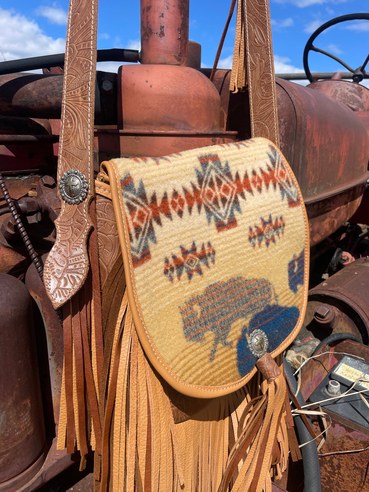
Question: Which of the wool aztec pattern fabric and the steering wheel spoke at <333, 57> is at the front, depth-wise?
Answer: The wool aztec pattern fabric.

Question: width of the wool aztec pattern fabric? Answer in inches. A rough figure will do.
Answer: About 11 inches.

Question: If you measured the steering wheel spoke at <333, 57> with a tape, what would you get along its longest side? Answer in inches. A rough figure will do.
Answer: About 7 inches.

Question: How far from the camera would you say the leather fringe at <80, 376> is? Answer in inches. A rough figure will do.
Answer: About 19 inches.

